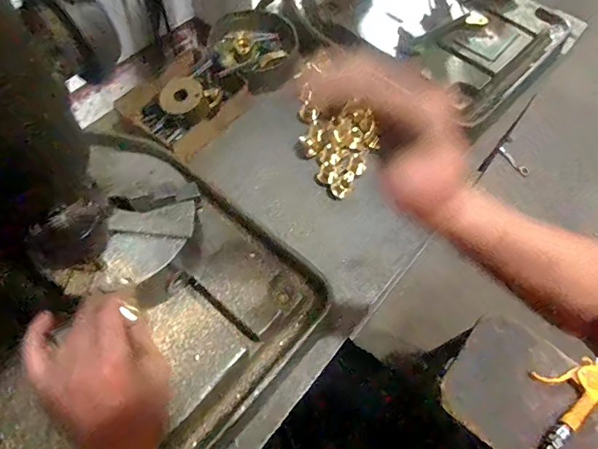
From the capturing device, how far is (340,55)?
0.729 m

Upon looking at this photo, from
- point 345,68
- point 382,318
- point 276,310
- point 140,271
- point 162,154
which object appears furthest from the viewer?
point 382,318

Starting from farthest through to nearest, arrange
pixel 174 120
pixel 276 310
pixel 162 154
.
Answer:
pixel 174 120 → pixel 162 154 → pixel 276 310

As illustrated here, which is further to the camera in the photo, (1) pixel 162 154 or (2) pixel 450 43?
(2) pixel 450 43

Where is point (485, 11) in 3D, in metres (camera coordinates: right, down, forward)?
(0.320, -0.367, 0.746)

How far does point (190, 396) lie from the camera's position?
16.70 inches

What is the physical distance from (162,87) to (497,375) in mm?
736

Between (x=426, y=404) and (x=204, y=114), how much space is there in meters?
0.609

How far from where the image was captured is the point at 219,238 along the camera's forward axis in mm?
513

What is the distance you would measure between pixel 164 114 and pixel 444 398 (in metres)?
0.655

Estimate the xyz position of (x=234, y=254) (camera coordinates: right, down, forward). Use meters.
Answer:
(-0.075, 0.035, 0.506)

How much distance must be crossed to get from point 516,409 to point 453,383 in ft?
0.346

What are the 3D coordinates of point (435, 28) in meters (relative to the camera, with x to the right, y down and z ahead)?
(0.214, -0.307, 0.679)

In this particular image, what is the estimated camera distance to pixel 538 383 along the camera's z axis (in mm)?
752

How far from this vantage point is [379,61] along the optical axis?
0.710 m

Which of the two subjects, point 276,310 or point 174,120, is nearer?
point 276,310

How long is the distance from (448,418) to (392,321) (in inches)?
20.38

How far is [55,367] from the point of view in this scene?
12.09 inches

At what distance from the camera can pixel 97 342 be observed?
30.4 cm

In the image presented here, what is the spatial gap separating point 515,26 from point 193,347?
73.5 centimetres

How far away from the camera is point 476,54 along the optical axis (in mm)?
701

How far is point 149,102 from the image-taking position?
64.1 centimetres
